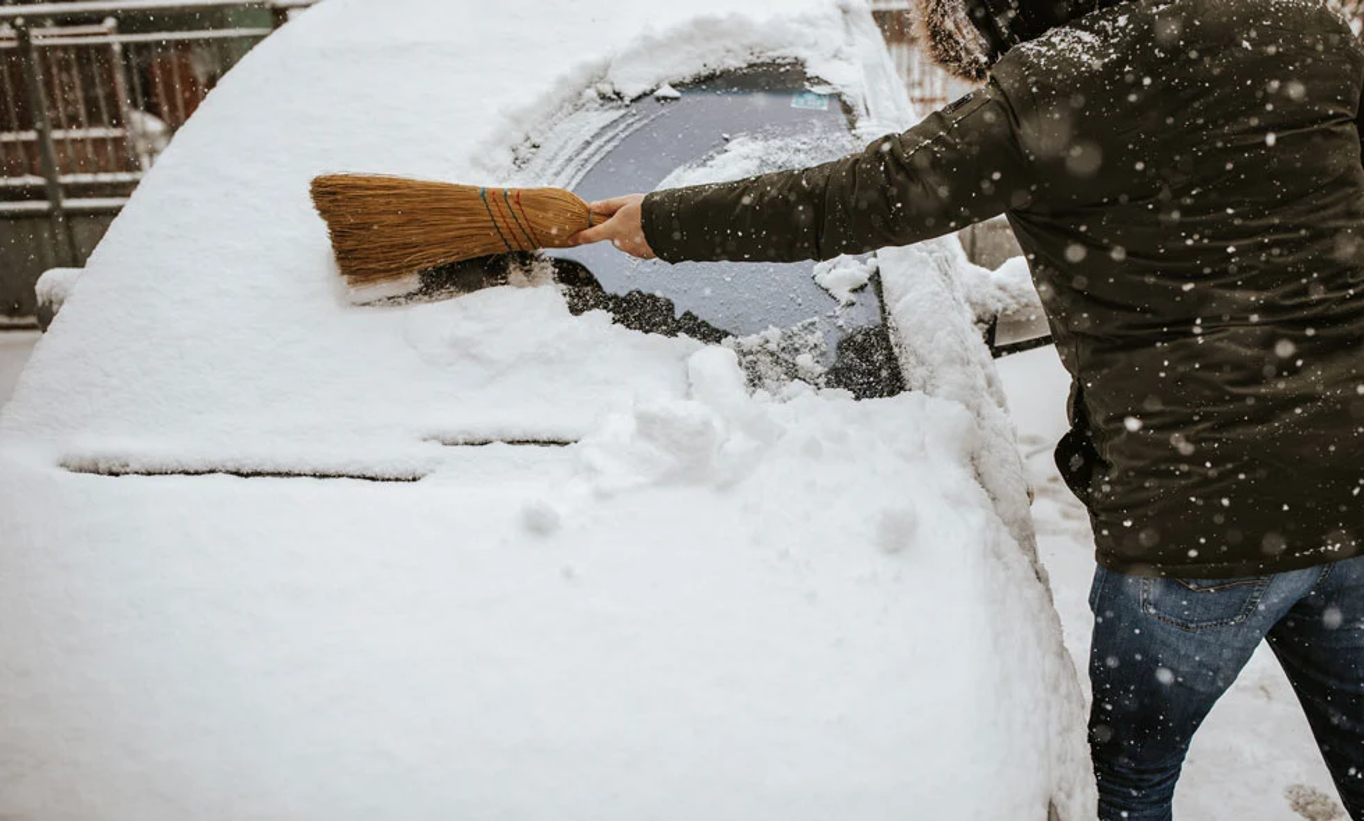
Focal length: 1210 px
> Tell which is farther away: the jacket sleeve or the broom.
The broom.
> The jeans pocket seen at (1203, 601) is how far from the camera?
1.40 m.
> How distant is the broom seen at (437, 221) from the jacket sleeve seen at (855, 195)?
0.62 m.
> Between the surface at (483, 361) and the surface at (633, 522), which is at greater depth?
The surface at (483, 361).
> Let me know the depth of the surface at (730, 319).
1.71 m.
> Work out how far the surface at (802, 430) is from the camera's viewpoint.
1.51 m.
